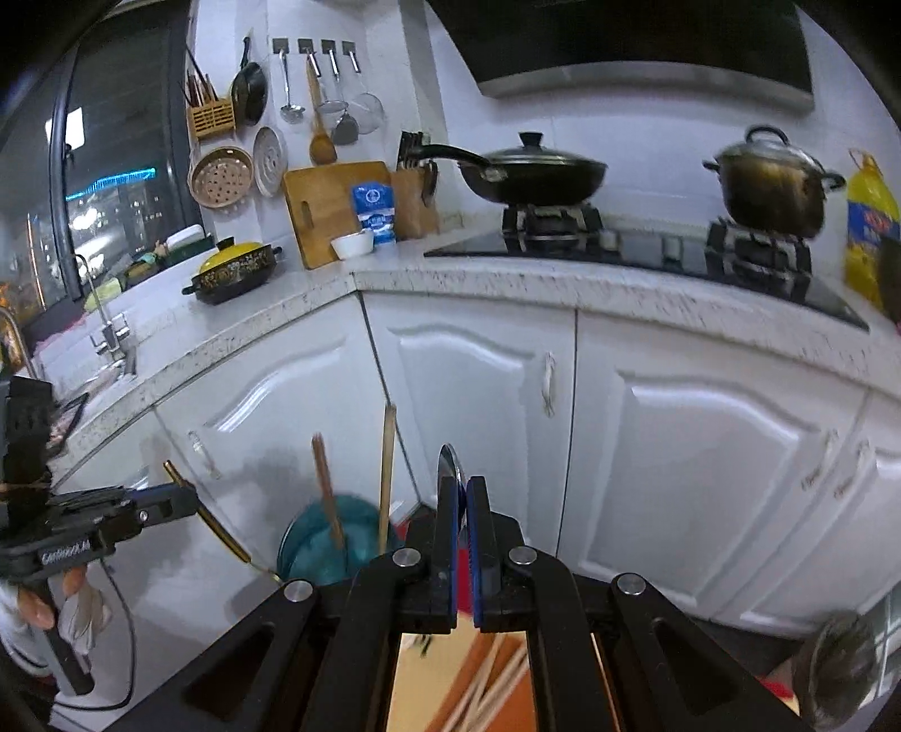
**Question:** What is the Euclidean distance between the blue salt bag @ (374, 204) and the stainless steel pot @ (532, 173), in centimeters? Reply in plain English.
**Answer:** In the real scene, the blue salt bag @ (374, 204) and the stainless steel pot @ (532, 173) are separated by 48 cm, point to point.

